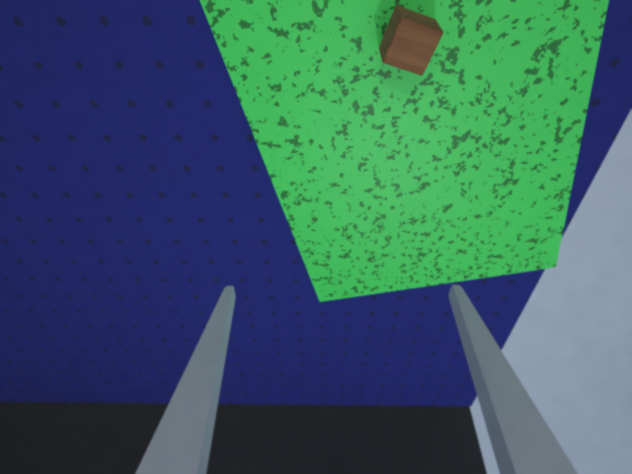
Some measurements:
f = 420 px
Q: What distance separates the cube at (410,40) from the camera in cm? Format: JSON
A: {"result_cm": 21.9}
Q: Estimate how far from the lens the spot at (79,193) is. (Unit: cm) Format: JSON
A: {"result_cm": 32.3}
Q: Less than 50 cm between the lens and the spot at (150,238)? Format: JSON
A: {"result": true}
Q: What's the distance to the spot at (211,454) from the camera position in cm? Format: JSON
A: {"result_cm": 55.5}
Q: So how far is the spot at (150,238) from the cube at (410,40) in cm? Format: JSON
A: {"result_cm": 25.6}
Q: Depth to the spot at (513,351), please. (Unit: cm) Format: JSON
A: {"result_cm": 174.7}
